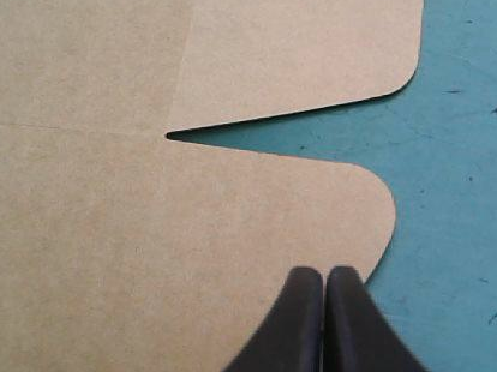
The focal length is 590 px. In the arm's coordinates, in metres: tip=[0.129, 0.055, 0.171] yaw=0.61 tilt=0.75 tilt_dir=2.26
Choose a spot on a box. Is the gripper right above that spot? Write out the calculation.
Box: pixel (150, 231)
Going straight down, the gripper lands at: (334, 343)
Error right in the image ≈ -0.070 m
Error up in the image ≈ 0.040 m
Image right, in the arm's axes = (cos(yaw), sin(yaw)) = (cos(0.61), sin(0.61)) = (0.820, 0.573)
Image up, in the arm's axes = (-sin(yaw), cos(yaw)) = (-0.573, 0.820)
Move = error right × image right + error up × image up = -0.070 × (0.820, 0.573) + 0.040 × (-0.573, 0.820) = (-0.080, -0.007) m
Goal = tip + move = (0.129, 0.055) + (-0.080, -0.007) = (0.049, 0.048) m
Length of the move = √((-0.080)² + (-0.007)²) = 0.080 m
Lined up (within 0.02 m)? 0.080 ≥ 0.02, so no
